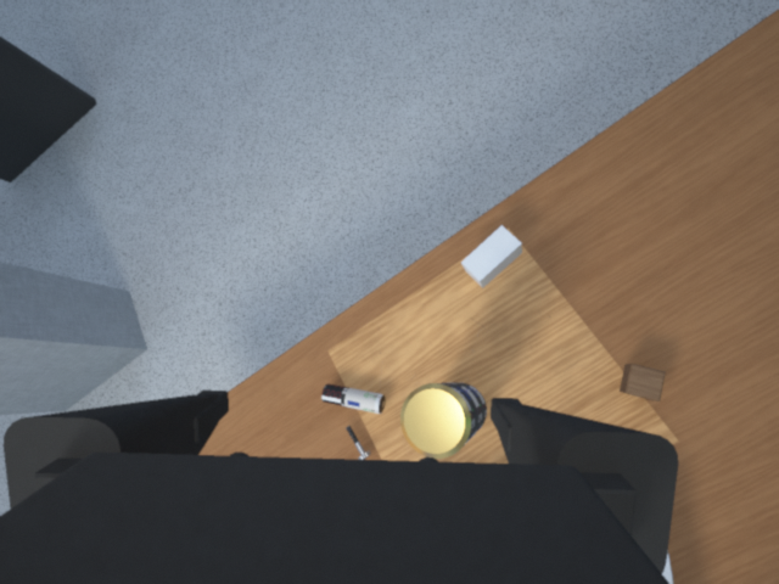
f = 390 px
the block at (x=492, y=256) lateral offset relative to the gripper - right 11.1 cm
depth of the block at (x=492, y=256) - 39.6 cm
fingertip plane to the battery - 28.8 cm
lateral correction for the cube at (x=643, y=382) - right 22.7 cm
the can horizontal offset from tool tip - right 4.6 cm
the bolt forward distance from tips along the approach axis - 28.1 cm
the bolt sideways correction - left 2.8 cm
fingertip plane to the can - 15.0 cm
